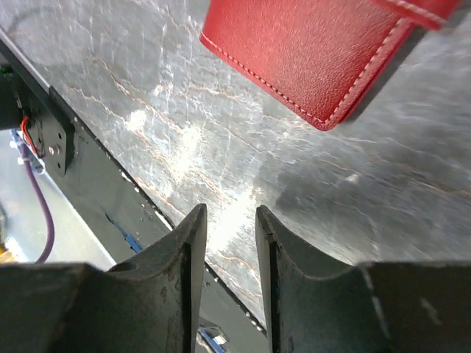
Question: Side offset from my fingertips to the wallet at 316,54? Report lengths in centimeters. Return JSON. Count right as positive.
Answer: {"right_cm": 3.2}

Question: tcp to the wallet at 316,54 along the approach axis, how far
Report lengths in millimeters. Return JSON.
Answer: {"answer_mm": 16}

